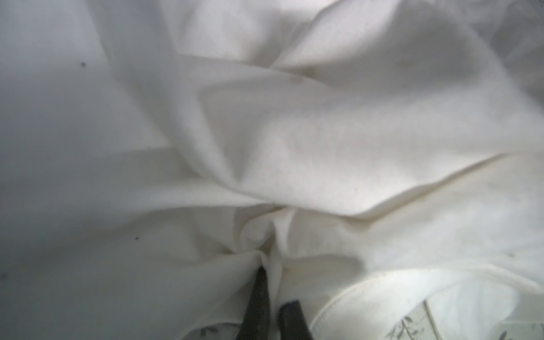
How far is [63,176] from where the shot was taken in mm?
86

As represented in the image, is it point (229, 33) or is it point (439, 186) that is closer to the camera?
point (439, 186)

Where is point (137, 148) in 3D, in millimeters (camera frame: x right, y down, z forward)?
(-67, -10, 94)

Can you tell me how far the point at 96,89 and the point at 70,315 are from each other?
9.5 centimetres

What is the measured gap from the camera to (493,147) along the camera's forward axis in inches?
2.03

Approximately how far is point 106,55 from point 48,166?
5.5 cm

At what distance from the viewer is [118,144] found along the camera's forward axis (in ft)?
0.304

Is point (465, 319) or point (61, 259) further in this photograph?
point (465, 319)

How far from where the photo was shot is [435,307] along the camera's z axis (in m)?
0.124

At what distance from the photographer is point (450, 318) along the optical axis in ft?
0.414

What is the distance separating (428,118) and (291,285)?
0.072 metres

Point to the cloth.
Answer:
(293, 148)

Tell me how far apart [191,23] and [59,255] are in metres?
0.121

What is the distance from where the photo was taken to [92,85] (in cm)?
9.2

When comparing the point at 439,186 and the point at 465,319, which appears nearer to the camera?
the point at 439,186

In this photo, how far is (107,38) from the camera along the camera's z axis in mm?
93

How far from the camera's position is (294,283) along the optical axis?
3.08 inches

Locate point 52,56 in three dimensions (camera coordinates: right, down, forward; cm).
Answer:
(-10.1, -4.9, 8.8)
